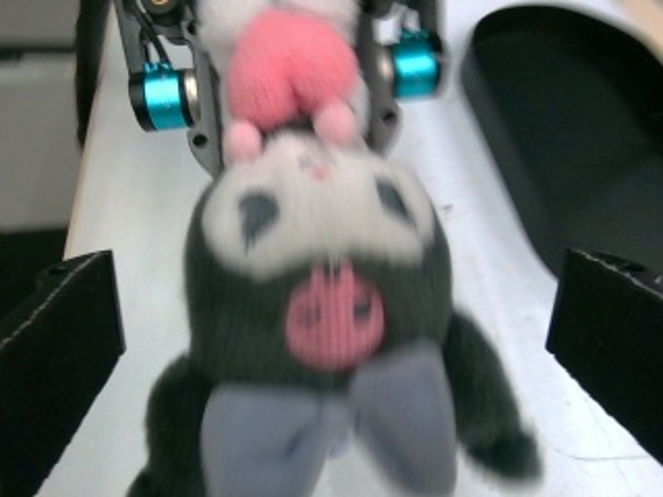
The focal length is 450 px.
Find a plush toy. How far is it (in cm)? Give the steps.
Pixel: (278, 42)
Opposite edges: (224, 80), (356, 67)
Apparent size = sqrt((356 - 224)^2 + (80 - 67)^2) = 133 px
Actual size ≈ 2.5 cm
Distance from the camera = focal length * actual size / apparent size = 450 * 2.5 / 133 = 8.5 cm
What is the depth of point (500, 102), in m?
0.374
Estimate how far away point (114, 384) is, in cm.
25.0
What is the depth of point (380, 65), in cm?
9.5
